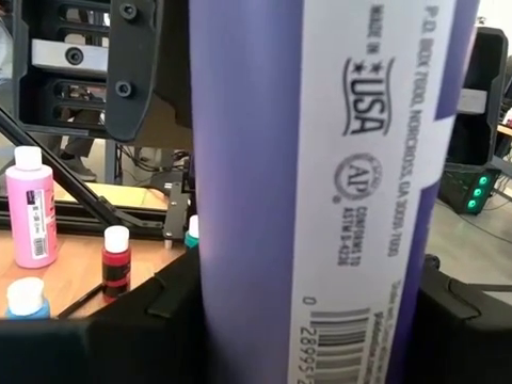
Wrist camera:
forward gap from the jaw tips along the approach axis to the white cap at pixel (x=25, y=289) (centimetres):
16.0
sideways offset of the white cap at pixel (x=25, y=289) from fingertips (centimetres):
left by 22.3
the lilac bottle at pixel (x=329, y=76) fingertip range (centimetres):
7.2
